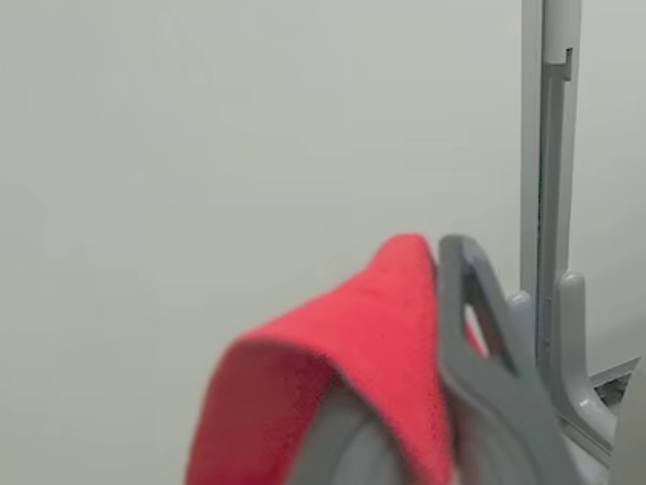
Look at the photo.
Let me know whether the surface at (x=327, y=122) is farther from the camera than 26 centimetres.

yep

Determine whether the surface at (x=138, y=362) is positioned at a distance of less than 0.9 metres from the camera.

yep

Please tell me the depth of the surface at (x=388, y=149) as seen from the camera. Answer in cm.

Roughly 67.7 centimetres.

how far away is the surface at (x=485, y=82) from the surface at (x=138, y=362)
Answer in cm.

Just about 39.5 centimetres.

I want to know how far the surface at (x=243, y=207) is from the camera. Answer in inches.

I'd say 25.0 inches.

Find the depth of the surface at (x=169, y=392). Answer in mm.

I'd estimate 665 millimetres.

